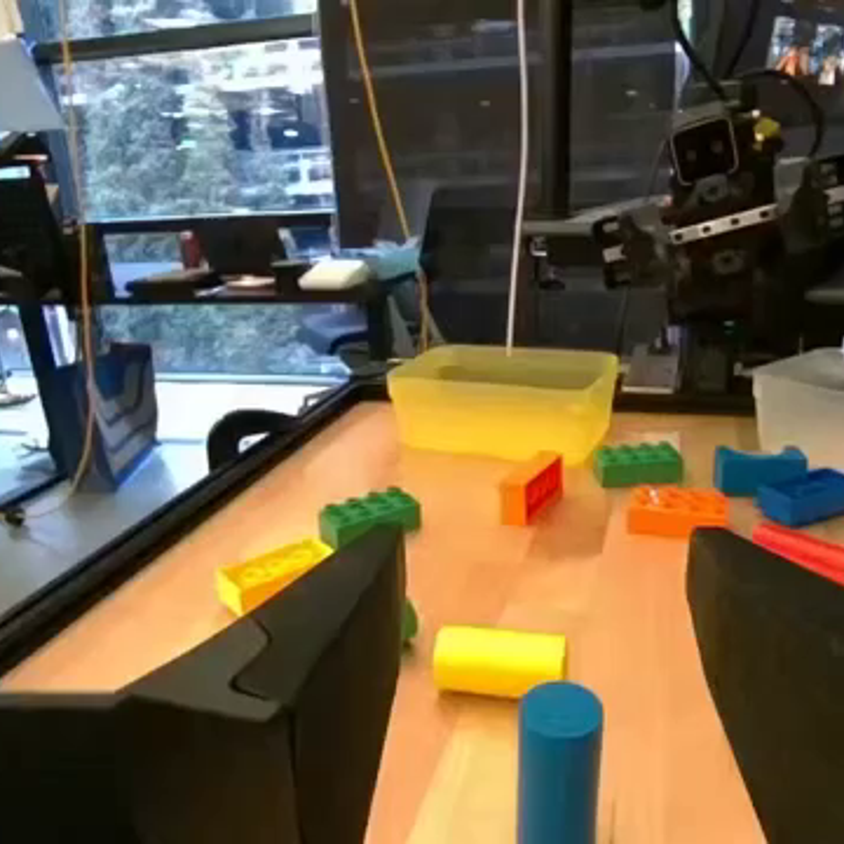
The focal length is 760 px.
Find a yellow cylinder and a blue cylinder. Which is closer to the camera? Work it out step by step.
Yellow cylinder: pixel (495, 664), depth ≈ 34.9 cm
Blue cylinder: pixel (559, 704), depth ≈ 26.6 cm
Compare the depths: 26.6 < 34.9
Closer to the camera: blue cylinder
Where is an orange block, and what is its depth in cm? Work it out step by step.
Position in the image: (669, 512)
Edge pixels: (627, 511), (725, 511)
Size in the image = 725 - 627 = 98 px
Actual size ≈ 6.3 cm
Distance = focal length * actual size / size in the image = 760 * 6.3 / 98 = 48.9 cm
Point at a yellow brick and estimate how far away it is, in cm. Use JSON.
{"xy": [242, 587], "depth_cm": 42.8}
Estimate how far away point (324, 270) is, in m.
2.164
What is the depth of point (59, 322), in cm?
285.4
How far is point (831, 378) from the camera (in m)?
0.661
